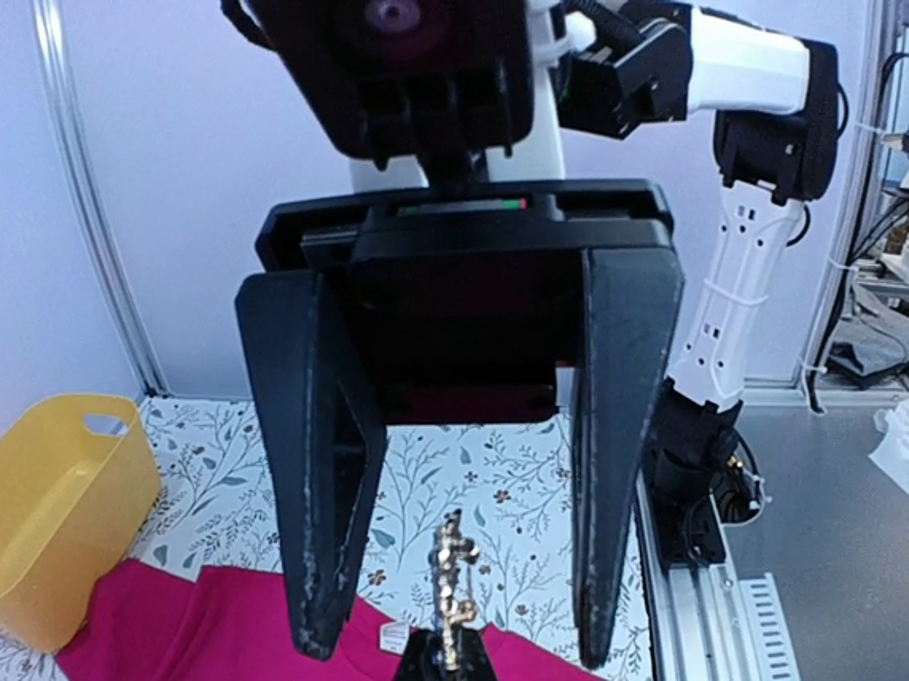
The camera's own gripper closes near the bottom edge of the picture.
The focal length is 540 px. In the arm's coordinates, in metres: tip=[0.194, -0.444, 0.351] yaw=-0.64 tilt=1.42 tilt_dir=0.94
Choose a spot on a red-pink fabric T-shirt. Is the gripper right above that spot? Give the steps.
Red-pink fabric T-shirt: at (187, 672)
Going straight down, the gripper lands at: (444, 649)
Gap right in the image ≈ -0.249 m
Gap up in the image ≈ 0.132 m (measured in the arm's xy plane; from this camera angle, the point appears below the landing spot)
Image right, in the arm's axes = (cos(yaw), sin(yaw)) = (cos(-0.64), sin(-0.64)) = (0.802, -0.597)
Image up, in the arm's axes = (-sin(yaw), cos(yaw)) = (0.597, 0.802)
Move = gap right × image right + gap up × image up = -0.249 × (0.802, -0.597) + 0.132 × (0.597, 0.802) = (-0.121, 0.255) m
New position = tip + move = (0.194, -0.444) + (-0.121, 0.255) = (0.073, -0.189) m
Distance to move = √((-0.121)² + 0.255²) = 0.282 m
Lined up (within 0.02 m)? 0.282 ≥ 0.02, so no
